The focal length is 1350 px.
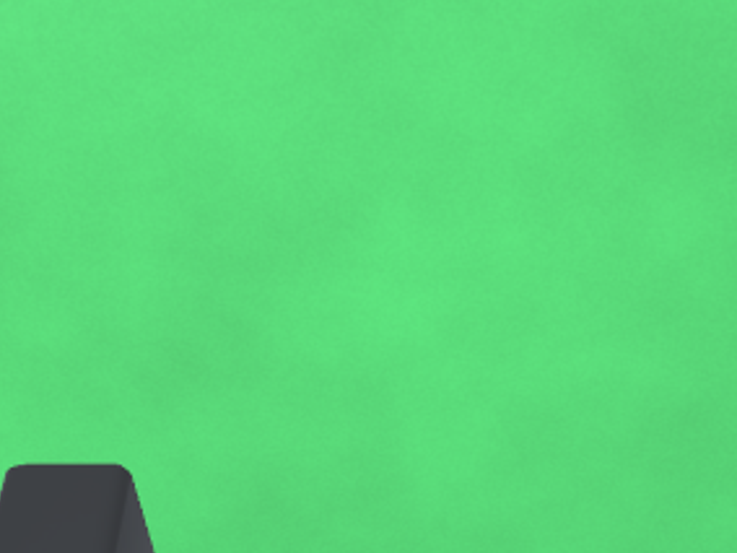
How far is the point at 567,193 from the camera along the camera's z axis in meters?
0.224

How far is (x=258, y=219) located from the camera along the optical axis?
0.230 metres

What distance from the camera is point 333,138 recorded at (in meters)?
0.222

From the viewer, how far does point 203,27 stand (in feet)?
0.701

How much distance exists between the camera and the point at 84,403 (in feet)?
0.821

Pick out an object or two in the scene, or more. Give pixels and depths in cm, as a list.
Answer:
- tray (439,299): 23.5 cm

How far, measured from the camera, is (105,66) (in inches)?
8.57

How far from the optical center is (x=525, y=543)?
261 millimetres

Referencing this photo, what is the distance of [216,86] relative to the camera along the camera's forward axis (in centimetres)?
21.8
